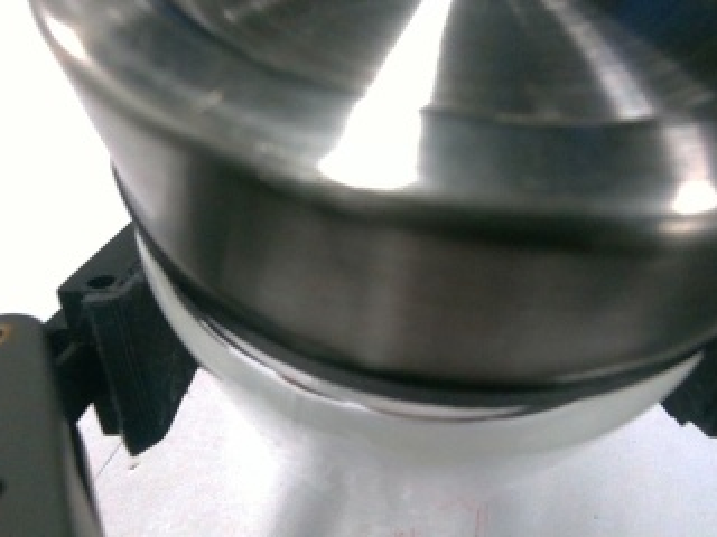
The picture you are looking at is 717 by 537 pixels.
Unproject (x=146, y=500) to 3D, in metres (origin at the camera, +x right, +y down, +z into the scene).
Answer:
(-0.066, 0.072, 0.153)

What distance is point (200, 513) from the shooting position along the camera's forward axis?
0.151m

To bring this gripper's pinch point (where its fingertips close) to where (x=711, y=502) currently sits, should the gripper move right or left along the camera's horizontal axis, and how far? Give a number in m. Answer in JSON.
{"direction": "right", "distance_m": 0.107}

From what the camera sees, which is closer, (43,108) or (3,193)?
(3,193)

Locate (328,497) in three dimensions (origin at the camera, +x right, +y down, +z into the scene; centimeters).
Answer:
(-0.9, 7.3, 15.3)

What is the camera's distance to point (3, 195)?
0.720 feet

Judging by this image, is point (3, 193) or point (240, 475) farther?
point (3, 193)

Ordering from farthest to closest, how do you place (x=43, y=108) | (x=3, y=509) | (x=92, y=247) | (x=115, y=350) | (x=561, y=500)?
(x=43, y=108)
(x=92, y=247)
(x=561, y=500)
(x=115, y=350)
(x=3, y=509)

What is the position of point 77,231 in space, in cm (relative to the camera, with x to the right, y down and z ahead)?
(-11.9, -1.6, 21.0)

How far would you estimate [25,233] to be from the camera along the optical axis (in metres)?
0.208

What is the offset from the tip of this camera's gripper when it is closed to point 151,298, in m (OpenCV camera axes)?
(-0.042, 0.009, -0.029)

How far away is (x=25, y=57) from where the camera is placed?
27.4 centimetres

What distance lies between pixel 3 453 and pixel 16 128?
0.247 m

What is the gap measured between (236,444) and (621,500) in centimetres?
12.8

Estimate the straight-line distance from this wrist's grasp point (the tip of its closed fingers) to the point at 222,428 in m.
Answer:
0.099

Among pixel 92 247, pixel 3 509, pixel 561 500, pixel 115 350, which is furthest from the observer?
pixel 92 247

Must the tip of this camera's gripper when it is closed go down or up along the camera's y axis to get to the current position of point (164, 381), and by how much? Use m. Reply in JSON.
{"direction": "down", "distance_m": 0.024}

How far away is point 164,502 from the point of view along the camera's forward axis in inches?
6.01

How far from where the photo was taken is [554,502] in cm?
15.3

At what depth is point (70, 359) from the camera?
73mm

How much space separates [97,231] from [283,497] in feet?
0.446

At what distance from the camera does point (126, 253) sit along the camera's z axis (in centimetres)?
8.3

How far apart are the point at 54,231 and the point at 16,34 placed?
15.6 cm

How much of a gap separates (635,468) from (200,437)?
14.6 centimetres

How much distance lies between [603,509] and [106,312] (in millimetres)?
158

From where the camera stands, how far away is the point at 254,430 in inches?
6.52
